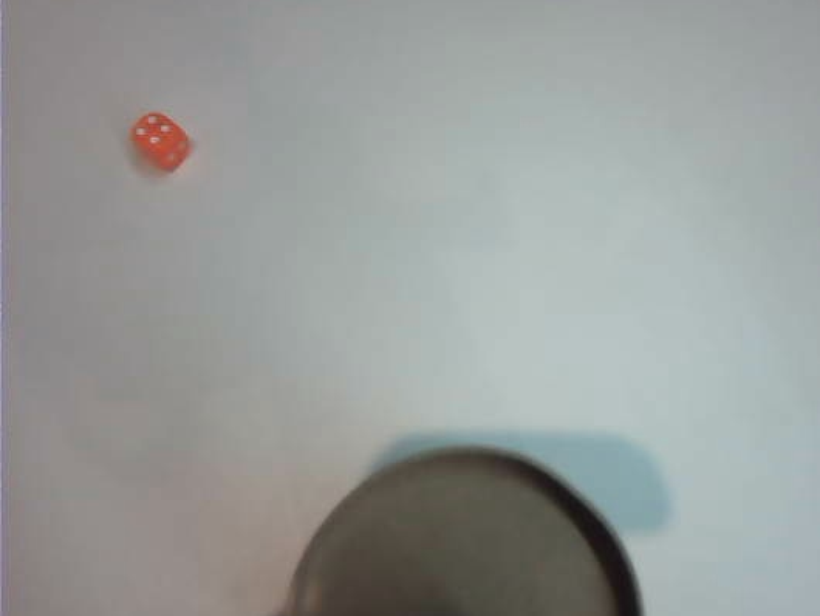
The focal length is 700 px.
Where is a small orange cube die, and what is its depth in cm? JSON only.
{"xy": [160, 138], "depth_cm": 20.6}
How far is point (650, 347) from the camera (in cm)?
21.4
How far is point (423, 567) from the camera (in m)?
0.104
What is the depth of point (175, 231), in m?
0.211
